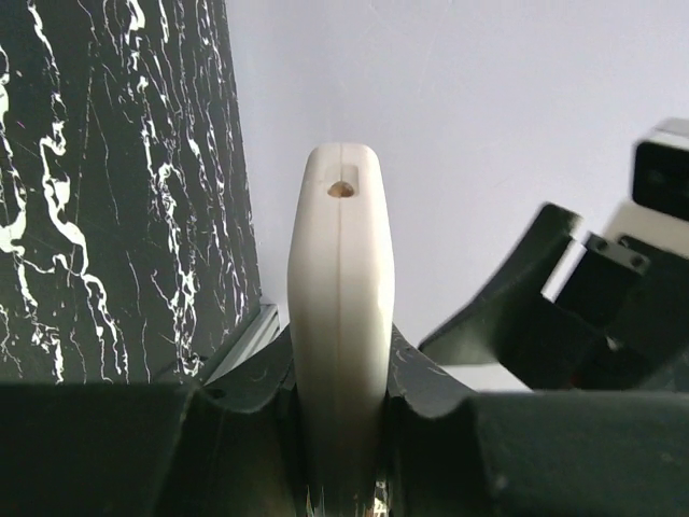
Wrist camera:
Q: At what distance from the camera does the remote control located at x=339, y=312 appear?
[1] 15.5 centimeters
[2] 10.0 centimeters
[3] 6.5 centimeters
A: [3]
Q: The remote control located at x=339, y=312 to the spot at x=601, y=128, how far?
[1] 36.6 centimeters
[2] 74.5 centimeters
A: [2]
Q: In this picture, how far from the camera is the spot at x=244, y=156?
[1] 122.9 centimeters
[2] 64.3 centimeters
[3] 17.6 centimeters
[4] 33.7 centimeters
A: [2]
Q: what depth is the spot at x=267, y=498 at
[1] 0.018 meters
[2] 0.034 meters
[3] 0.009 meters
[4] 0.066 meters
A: [4]
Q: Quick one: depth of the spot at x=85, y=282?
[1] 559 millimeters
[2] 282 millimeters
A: [2]
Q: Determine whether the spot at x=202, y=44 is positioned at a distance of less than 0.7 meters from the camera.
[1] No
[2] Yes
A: [2]
